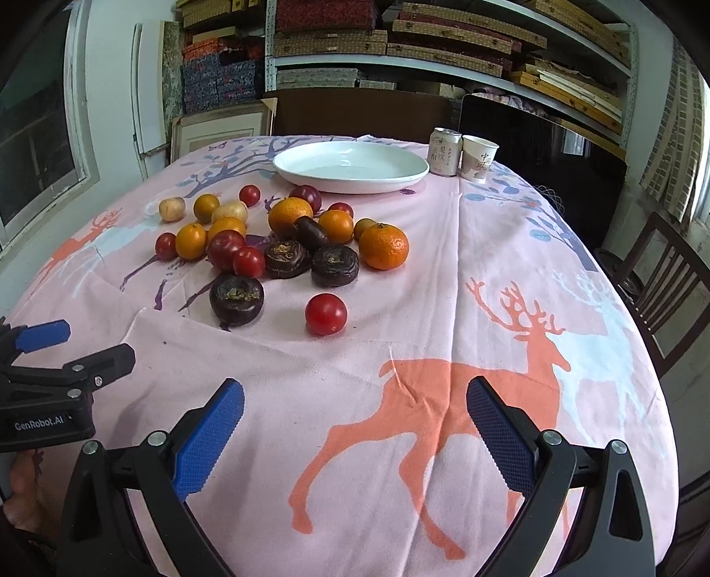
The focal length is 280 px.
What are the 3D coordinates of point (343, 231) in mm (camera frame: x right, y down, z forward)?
(-11, -56, 268)

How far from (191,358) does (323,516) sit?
0.135 m

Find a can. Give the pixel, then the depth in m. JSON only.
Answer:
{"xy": [445, 151], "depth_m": 0.451}

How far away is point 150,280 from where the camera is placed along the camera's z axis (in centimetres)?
23.2

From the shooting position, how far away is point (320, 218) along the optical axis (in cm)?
27.1

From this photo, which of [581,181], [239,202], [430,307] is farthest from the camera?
[581,181]

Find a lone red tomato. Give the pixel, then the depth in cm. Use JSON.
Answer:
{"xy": [326, 314], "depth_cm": 18.5}

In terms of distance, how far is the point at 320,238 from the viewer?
0.795ft

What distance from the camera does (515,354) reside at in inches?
7.27

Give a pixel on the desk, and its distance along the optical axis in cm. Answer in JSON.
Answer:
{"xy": [513, 248], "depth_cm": 29.0}

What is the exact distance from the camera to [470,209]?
1.211 ft

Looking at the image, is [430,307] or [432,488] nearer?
[432,488]

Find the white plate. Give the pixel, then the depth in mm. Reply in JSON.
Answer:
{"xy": [351, 169], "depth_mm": 457}

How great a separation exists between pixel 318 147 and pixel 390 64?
88.4cm

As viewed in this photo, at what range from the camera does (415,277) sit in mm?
249

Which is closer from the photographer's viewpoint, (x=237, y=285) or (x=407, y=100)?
(x=237, y=285)

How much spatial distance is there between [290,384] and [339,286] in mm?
101

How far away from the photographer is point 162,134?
1.120 meters

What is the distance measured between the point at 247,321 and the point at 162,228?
24.9 cm

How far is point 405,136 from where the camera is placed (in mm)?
1116

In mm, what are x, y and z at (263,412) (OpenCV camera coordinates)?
(-54, 72, 144)
